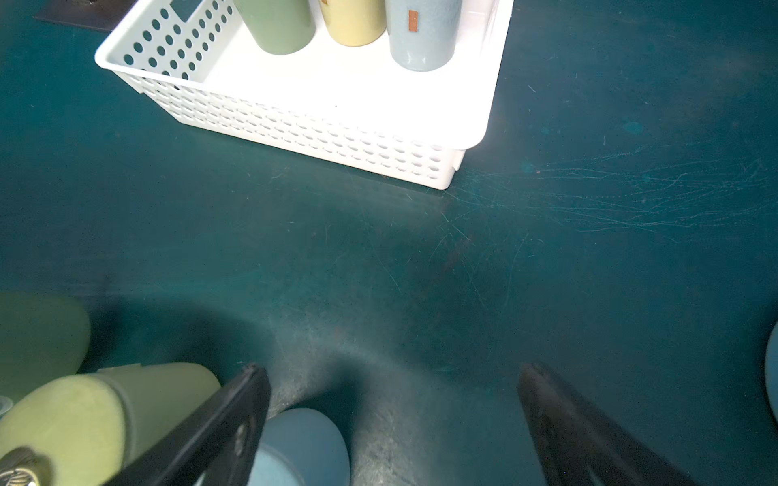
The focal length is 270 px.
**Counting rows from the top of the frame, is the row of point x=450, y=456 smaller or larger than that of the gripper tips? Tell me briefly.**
The row number is larger for point x=450, y=456.

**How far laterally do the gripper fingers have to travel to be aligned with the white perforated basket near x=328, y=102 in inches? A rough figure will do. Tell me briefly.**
Should be 3 inches to the left.

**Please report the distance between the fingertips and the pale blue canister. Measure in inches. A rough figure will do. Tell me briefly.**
Estimated at 12 inches.

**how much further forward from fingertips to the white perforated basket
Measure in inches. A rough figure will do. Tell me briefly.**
Around 11 inches forward.

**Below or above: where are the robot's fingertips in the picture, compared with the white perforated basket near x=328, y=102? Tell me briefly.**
In the picture, the robot's fingertips are below the white perforated basket near x=328, y=102.

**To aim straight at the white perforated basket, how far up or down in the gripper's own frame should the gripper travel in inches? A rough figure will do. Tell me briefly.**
3 inches up in the wrist view.

